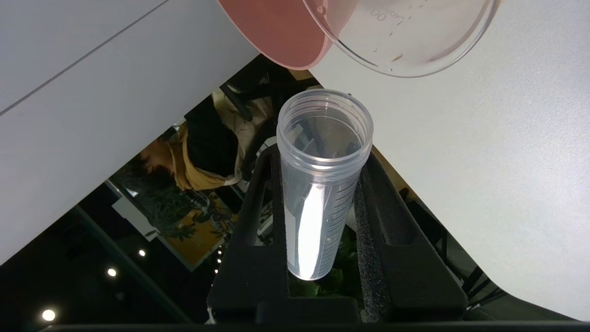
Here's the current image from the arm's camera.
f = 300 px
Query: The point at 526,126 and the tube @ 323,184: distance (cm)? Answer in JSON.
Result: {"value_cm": 19.6}
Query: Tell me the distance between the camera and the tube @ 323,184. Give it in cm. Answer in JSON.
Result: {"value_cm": 10.4}
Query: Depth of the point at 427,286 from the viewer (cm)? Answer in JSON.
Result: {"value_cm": 6.6}
